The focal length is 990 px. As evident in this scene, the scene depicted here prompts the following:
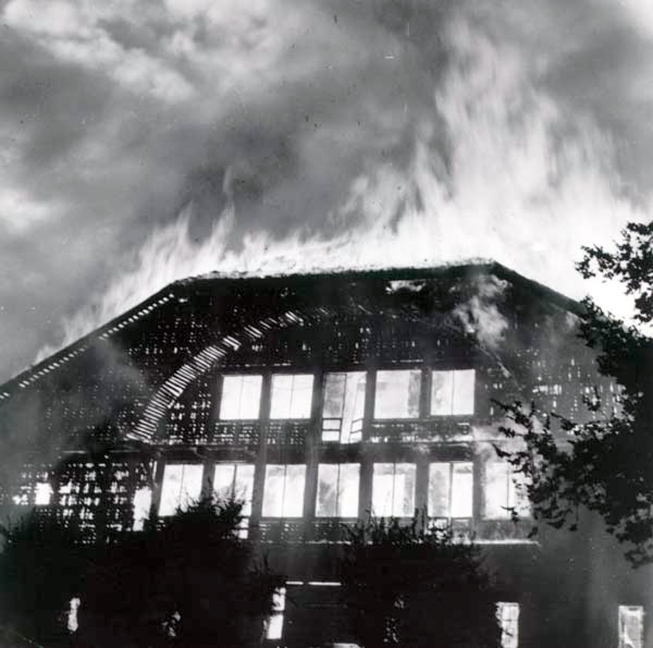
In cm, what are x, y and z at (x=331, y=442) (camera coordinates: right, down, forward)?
(15, 374, 3125)

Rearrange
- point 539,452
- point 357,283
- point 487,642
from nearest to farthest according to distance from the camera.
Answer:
point 539,452 → point 487,642 → point 357,283

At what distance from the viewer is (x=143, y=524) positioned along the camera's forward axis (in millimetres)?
26016

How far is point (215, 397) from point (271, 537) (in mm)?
5085

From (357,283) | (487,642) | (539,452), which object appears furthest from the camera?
(357,283)

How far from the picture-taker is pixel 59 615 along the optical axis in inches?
1089

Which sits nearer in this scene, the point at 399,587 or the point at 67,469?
the point at 399,587

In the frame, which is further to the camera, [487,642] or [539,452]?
[487,642]

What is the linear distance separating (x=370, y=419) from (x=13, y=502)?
1258 centimetres

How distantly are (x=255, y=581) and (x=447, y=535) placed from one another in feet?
16.2

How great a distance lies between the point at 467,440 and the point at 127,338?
12.2 m

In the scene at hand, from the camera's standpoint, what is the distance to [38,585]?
27.0 meters

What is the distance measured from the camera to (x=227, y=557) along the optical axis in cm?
2420

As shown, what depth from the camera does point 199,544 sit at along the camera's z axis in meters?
24.3

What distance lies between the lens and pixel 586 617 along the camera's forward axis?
26234 mm

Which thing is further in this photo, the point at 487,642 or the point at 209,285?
the point at 209,285

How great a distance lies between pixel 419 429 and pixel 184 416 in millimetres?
8031

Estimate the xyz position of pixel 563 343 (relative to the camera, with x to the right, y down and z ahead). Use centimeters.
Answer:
(693, 58, 2897)

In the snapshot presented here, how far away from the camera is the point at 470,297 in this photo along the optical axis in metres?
30.4

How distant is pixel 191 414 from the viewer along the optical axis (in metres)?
32.9

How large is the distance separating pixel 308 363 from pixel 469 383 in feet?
17.7

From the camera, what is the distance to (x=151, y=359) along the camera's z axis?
33312 millimetres

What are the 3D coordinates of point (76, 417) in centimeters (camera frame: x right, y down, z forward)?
(-847, 316, 3353)
